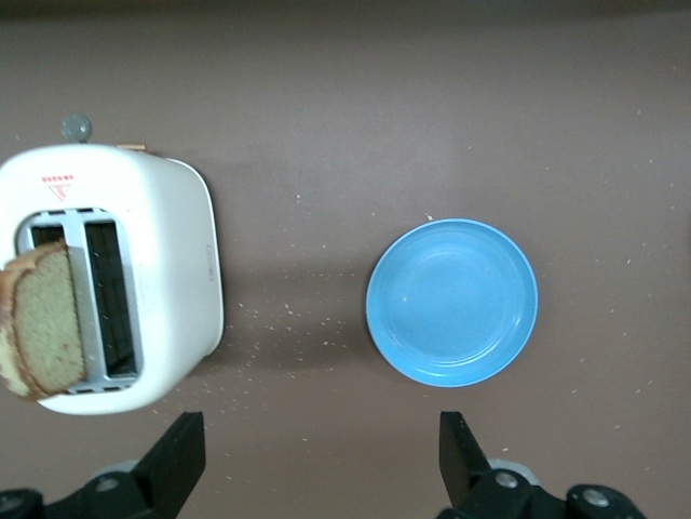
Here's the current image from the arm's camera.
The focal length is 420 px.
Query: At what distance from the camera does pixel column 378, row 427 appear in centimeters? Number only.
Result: 52.4
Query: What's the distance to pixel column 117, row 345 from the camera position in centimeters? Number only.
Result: 36.0
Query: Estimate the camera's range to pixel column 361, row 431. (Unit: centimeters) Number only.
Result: 52.4
